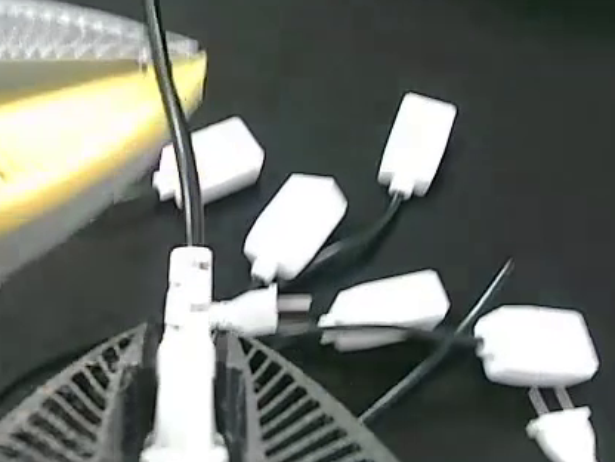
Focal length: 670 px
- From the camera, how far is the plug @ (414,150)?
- The depth of the plug @ (414,150) is 350 millimetres.
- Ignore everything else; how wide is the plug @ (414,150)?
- A gripper closing on the plug @ (414,150) needs an opening of about 29 millimetres.
